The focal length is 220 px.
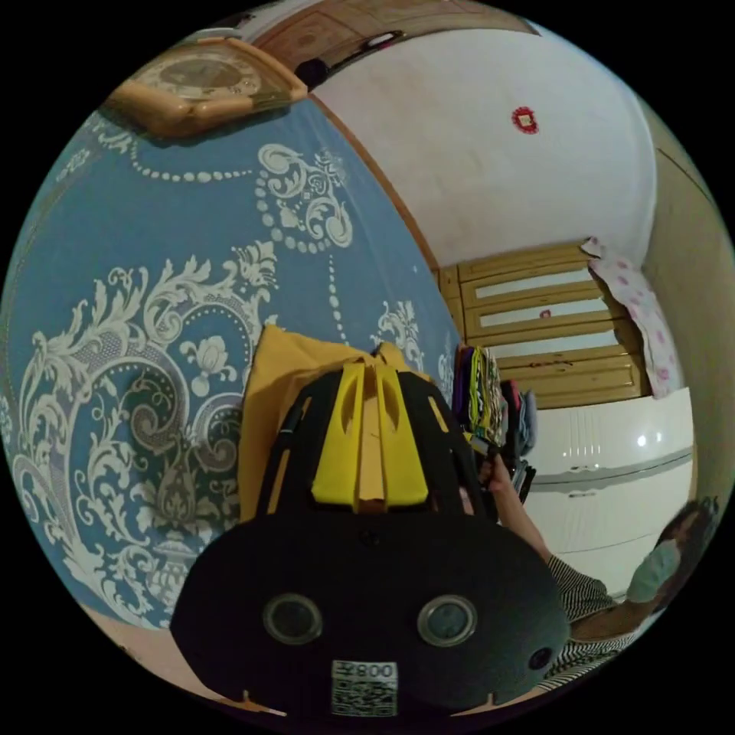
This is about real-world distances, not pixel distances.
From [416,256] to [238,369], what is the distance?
78.3 centimetres

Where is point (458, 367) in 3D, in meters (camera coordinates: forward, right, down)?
(1.111, 0.475, -0.025)

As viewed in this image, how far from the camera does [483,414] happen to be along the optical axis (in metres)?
0.932

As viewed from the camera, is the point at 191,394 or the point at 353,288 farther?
the point at 353,288

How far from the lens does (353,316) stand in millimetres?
442

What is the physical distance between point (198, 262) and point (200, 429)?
200mm

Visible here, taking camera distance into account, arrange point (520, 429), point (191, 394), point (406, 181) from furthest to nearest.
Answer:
point (406, 181)
point (520, 429)
point (191, 394)

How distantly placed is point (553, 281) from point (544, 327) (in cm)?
69.6

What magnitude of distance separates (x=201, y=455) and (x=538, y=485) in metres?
2.184

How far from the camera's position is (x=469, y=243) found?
2443 millimetres

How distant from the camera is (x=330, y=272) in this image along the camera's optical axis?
391 mm

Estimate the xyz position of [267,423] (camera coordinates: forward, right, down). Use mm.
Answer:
(249, -131, 66)

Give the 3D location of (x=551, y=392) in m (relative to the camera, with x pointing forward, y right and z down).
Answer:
(1.613, 1.732, 0.198)

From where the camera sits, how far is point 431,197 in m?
1.956

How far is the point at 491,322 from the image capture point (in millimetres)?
2262

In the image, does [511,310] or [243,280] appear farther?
[511,310]

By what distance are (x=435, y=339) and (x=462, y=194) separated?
222.5cm

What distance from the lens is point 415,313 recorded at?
2.358ft

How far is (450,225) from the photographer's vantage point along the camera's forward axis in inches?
89.03

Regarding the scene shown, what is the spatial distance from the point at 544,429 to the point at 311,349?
6.850ft

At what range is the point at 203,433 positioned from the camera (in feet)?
0.637

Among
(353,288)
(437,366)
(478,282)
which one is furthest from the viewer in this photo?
(478,282)

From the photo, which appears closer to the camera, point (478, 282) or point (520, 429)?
point (520, 429)
